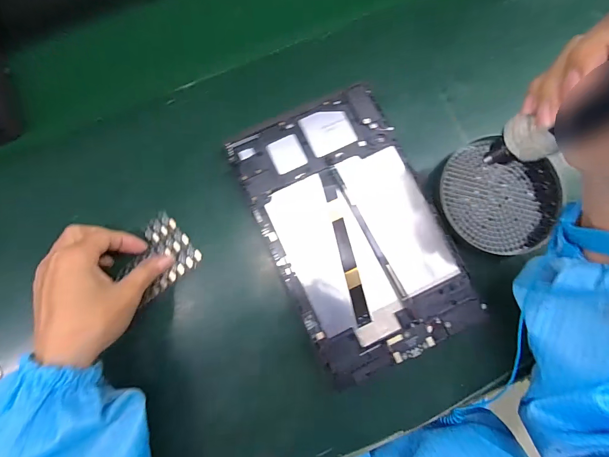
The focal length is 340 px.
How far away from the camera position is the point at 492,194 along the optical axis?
32.9 centimetres

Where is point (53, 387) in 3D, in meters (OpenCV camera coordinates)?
(-0.163, 0.103, 0.219)

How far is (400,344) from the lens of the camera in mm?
290

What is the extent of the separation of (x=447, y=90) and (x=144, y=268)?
34.7 cm

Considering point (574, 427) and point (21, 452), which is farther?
point (574, 427)

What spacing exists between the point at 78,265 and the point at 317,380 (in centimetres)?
23.1

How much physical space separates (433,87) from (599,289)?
0.793ft

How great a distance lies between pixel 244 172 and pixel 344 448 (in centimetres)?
27.2

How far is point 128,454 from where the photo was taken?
0.242m

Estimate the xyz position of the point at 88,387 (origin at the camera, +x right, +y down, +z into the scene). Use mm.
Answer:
(-148, 109, 230)

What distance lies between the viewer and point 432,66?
359 mm

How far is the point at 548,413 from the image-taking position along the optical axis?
27.1cm

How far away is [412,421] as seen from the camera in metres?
0.313

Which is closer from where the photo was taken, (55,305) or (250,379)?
(55,305)

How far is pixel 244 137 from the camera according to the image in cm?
31.1

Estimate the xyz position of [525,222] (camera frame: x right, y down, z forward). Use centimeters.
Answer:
(21.4, -0.6, 32.5)

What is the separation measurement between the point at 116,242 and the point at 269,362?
17.4cm

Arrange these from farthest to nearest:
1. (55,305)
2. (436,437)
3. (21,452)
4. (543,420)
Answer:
1. (436,437)
2. (543,420)
3. (55,305)
4. (21,452)

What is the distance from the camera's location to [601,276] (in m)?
0.212

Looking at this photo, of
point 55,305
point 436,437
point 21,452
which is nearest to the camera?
point 21,452

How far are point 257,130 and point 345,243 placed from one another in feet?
0.435

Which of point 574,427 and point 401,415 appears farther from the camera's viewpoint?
point 401,415

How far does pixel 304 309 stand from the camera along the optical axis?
293 mm
